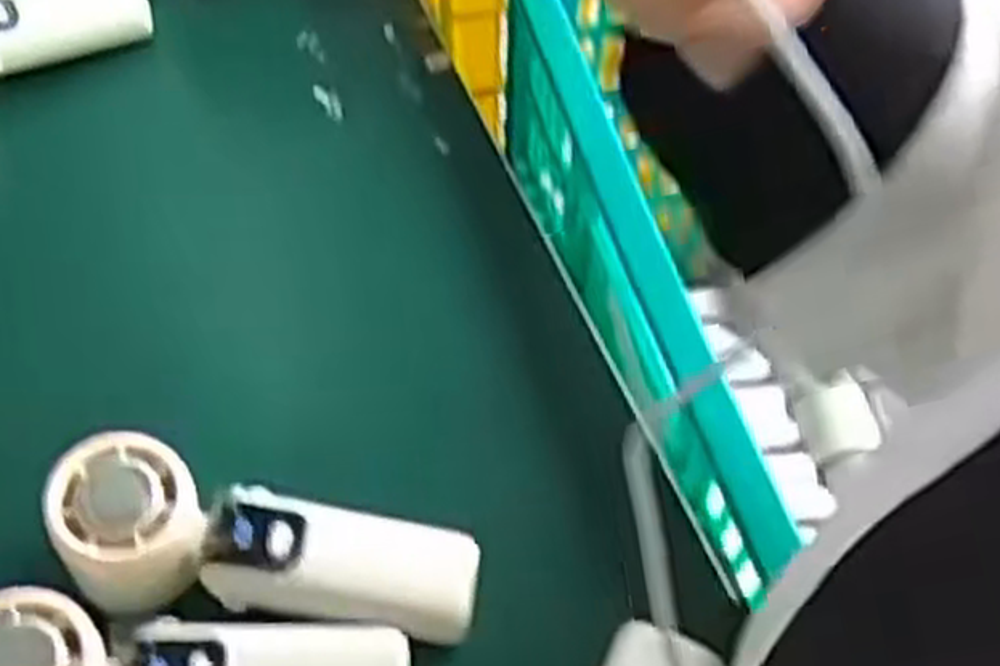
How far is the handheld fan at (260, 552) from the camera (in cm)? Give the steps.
Endpoints: (43, 495), (470, 628)
True size ≈ 17.8 cm
Size in the image = sqrt((470 - 43)^2 + (628 - 495)^2) = 447 px
Focal length ≈ 1250 px
Distance from the camera = focal length * true size / size in the image = 1250 * 17.8 / 447 = 49.8 cm
